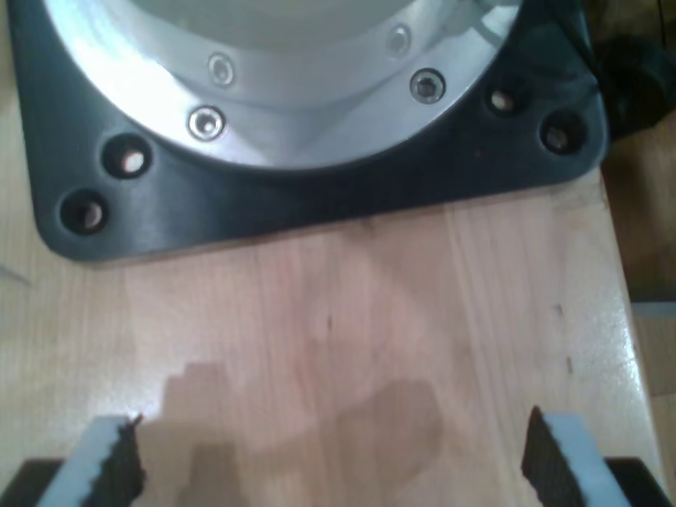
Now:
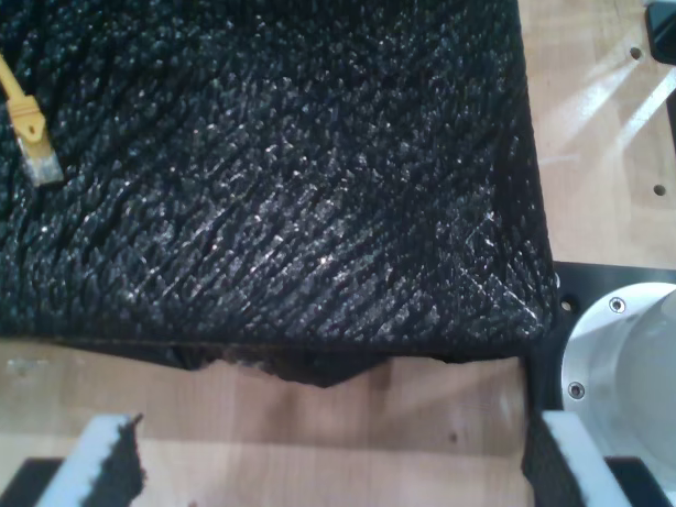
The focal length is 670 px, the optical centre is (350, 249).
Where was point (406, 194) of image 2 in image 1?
out of view
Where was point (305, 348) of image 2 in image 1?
out of view
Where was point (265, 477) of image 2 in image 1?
out of view
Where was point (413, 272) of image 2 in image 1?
out of view
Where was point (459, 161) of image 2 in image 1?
out of view
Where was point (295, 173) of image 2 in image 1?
out of view
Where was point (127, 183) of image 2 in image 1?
out of view
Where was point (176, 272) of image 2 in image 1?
out of view
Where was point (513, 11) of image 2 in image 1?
out of view
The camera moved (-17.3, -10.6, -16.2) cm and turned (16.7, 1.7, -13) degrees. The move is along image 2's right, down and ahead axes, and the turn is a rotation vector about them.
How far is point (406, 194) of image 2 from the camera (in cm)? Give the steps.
In image 1: out of view, so can't triangulate
Depth ≈ 28.2 cm
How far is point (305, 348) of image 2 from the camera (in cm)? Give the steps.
In image 1: out of view, so can't triangulate
Depth ≈ 26.0 cm
